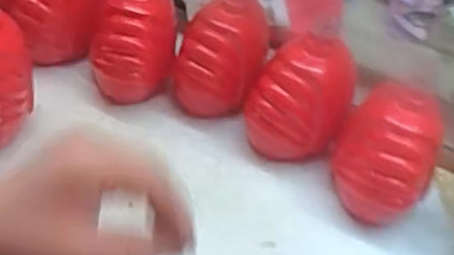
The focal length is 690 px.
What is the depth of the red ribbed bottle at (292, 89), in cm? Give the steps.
Opposite edges: (299, 33), (299, 162)
Real size ≈ 13.2 cm
Size in pixels = 162 − 33 = 129 px
Distance from the camera = focal length × real size / size in pixels = 690 × 13.2 / 129 = 70.6 cm
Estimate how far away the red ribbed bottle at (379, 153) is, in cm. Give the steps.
Opposite edges: (386, 81), (386, 225)
Real size ≈ 13.9 cm
Size in pixels = 225 − 81 = 144 px
Distance from the camera = focal length × real size / size in pixels = 690 × 13.9 / 144 = 66.6 cm
